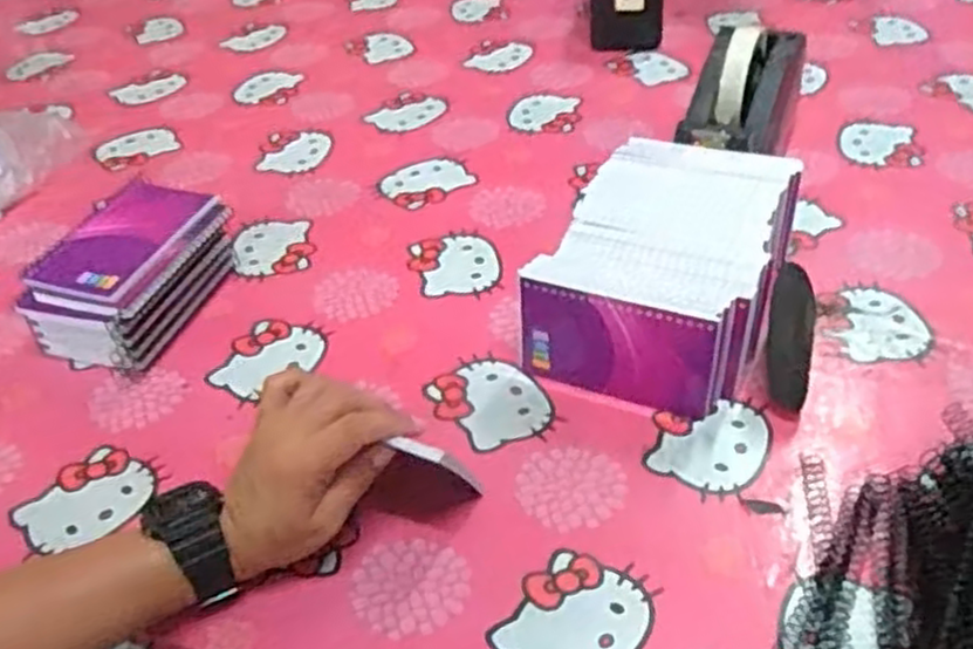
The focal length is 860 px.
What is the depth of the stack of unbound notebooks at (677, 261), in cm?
61.0
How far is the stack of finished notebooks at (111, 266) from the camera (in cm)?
65.8
